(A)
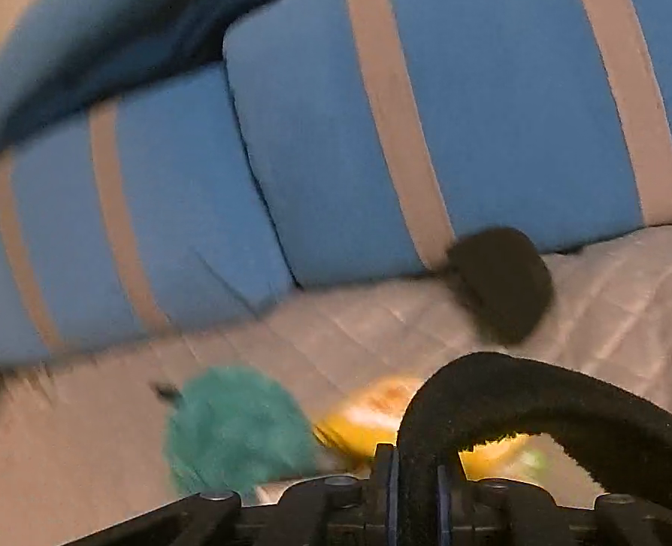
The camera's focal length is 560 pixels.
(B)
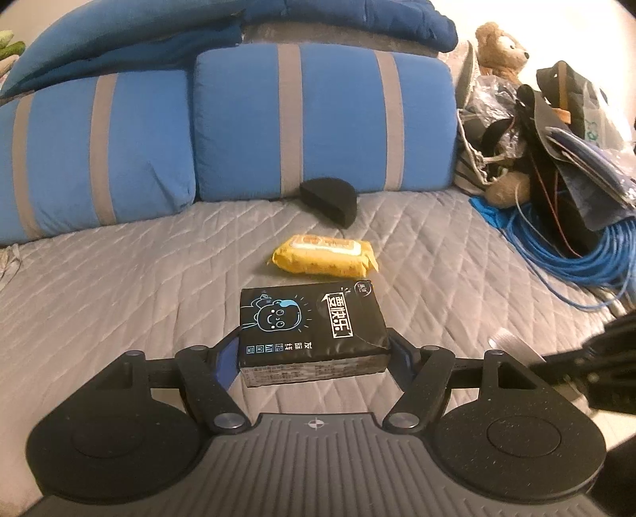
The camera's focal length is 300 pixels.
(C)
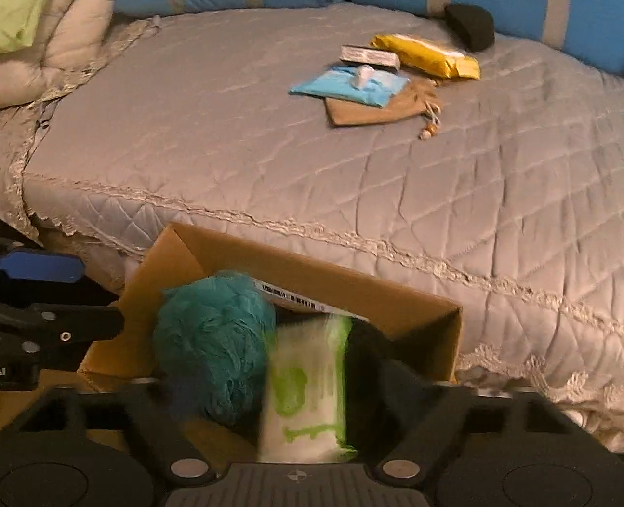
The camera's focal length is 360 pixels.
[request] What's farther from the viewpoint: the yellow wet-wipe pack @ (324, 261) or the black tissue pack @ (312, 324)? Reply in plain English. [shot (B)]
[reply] The yellow wet-wipe pack is deeper.
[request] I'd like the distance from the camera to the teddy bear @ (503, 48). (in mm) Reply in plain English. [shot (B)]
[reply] Maybe 615 millimetres.
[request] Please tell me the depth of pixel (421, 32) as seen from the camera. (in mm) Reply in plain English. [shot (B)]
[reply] 522 millimetres.
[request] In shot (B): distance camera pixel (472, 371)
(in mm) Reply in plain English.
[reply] I'd say 82 millimetres.
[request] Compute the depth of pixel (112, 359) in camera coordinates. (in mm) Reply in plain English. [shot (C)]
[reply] It's about 268 millimetres away.
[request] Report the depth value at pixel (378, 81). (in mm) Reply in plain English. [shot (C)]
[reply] I'd estimate 397 millimetres.
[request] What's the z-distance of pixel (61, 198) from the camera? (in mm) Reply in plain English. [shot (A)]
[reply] About 702 millimetres.
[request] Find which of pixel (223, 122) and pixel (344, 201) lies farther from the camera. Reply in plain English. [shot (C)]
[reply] Pixel (223, 122) sits farther back.
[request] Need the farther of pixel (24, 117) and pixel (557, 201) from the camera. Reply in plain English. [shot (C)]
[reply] Pixel (24, 117) is farther.
